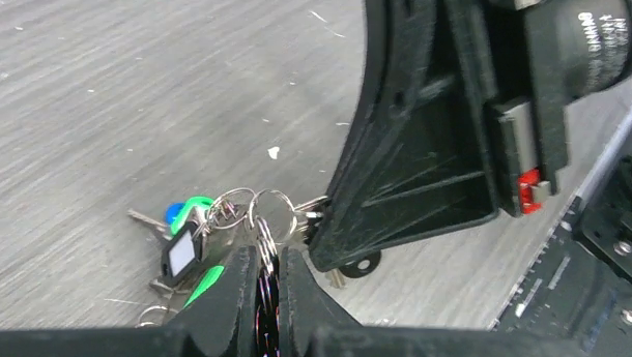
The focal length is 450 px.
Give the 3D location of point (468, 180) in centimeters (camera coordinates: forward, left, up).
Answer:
(18.6, -6.0, -0.1)

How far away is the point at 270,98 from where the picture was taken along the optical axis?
0.34 m

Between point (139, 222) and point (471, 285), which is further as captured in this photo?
point (471, 285)

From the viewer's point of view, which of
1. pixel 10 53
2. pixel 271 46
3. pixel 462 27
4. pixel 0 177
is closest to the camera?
pixel 462 27

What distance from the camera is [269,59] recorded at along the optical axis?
14.11 inches

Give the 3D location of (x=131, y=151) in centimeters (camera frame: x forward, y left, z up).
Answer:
(28.1, 12.0, 1.8)

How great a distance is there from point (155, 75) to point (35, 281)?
0.533 ft

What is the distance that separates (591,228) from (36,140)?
0.41 meters

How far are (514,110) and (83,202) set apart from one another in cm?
22.9

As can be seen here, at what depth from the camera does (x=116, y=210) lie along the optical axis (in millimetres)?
259

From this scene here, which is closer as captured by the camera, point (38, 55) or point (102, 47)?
point (38, 55)

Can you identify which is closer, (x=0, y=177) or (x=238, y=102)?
(x=0, y=177)

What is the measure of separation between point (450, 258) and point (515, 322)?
0.06 metres

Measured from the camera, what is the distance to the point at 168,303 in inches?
9.61

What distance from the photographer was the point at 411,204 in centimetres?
19.2

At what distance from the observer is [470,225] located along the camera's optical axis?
7.54 inches

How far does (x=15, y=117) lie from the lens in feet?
0.87

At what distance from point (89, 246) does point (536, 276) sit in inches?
12.24

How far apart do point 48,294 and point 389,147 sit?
194 mm

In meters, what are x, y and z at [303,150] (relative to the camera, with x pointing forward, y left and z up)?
(0.327, 0.010, 0.020)

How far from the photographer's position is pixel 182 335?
3.4 centimetres

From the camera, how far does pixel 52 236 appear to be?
0.785 ft

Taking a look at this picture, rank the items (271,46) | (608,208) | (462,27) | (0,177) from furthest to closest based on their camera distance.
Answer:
(608,208)
(271,46)
(0,177)
(462,27)
